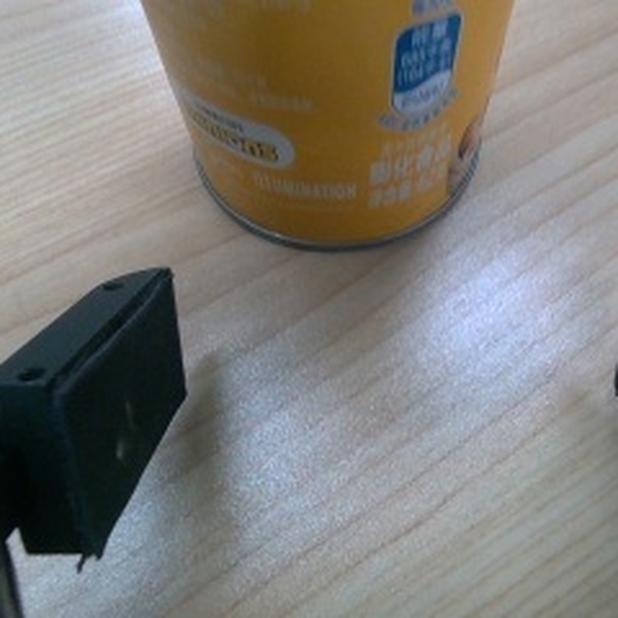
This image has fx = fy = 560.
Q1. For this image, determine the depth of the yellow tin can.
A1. 91 mm

